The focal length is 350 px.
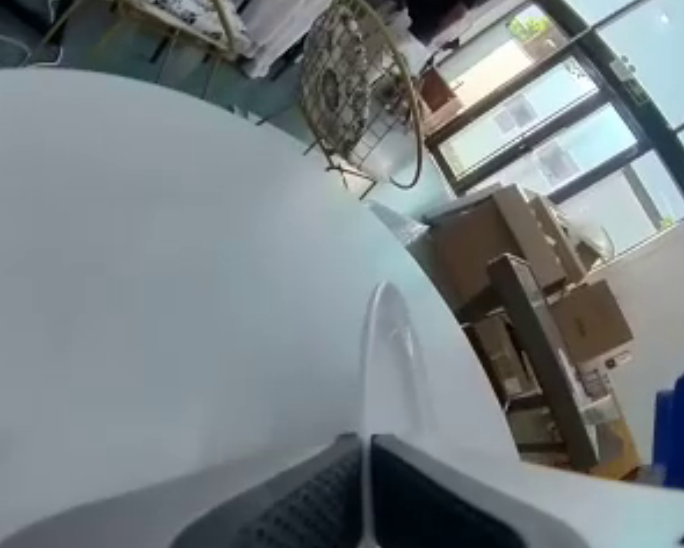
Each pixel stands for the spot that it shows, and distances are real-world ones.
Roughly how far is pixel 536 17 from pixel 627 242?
3151 mm

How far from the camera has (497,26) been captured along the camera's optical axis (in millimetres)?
3917

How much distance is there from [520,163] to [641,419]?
335.4cm

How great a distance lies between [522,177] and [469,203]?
190.5 cm

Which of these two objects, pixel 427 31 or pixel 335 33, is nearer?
pixel 335 33

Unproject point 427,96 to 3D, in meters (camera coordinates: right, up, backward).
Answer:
(1.095, 2.313, -4.173)

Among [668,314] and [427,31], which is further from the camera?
[668,314]

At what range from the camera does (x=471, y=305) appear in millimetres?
984

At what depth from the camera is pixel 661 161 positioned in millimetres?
2998

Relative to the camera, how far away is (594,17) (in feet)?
10.54

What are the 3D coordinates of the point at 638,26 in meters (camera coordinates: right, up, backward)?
(3.619, 3.078, -2.928)

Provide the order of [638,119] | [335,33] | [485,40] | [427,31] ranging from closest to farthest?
[335,33]
[427,31]
[638,119]
[485,40]

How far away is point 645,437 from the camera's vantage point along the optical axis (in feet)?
9.64

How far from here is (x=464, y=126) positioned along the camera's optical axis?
14.076 feet

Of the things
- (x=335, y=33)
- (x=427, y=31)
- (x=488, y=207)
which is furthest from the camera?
(x=488, y=207)

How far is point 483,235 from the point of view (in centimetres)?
251.6

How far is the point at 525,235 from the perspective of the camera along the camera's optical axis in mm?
2331

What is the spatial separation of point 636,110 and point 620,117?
215 millimetres

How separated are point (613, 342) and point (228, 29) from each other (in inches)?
127.76

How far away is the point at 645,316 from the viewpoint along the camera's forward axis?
298.4cm

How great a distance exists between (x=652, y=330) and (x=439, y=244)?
8.772ft

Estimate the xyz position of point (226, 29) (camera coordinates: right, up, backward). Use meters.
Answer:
(-0.215, 0.442, -0.547)

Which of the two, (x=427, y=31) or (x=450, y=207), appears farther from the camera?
(x=450, y=207)
